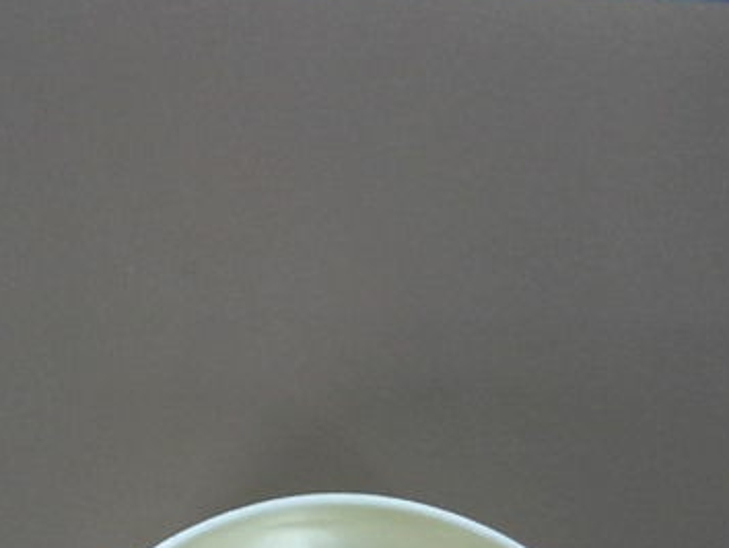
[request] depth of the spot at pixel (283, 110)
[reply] 21.5 centimeters
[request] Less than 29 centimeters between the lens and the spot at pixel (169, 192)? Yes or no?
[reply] yes
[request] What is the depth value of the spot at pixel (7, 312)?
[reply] 19.8 centimeters
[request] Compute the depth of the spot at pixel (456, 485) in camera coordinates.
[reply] 20.9 centimeters
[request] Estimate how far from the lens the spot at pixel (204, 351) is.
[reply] 20.4 centimeters
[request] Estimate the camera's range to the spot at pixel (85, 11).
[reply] 21.0 centimeters
